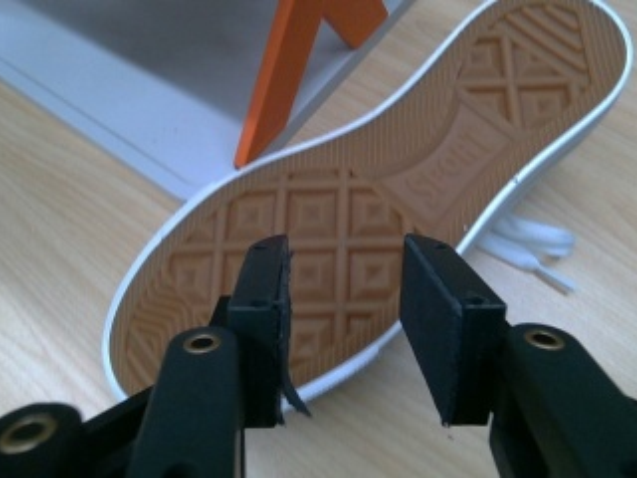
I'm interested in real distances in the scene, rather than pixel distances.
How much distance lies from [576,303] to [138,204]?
0.230 metres

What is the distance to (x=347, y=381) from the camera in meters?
0.196

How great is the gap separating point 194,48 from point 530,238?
0.224m

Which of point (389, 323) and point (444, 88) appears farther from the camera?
point (444, 88)

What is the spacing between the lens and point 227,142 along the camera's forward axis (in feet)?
0.778

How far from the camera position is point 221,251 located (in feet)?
0.549

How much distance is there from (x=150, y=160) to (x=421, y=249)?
18.4 cm

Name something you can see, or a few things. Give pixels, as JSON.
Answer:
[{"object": "white lace", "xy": [526, 243]}]

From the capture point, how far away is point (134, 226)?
22.9 cm

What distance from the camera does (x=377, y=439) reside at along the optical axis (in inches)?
7.34

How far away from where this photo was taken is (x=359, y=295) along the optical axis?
156mm

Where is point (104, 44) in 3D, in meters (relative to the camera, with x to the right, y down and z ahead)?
(-0.138, -0.125, 0.273)

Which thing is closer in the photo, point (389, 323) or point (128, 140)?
point (389, 323)

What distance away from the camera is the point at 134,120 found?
245 millimetres

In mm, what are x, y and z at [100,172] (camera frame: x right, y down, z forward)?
(-124, -38, 243)

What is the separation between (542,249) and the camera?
0.213m

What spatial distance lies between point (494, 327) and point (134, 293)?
14.3 centimetres
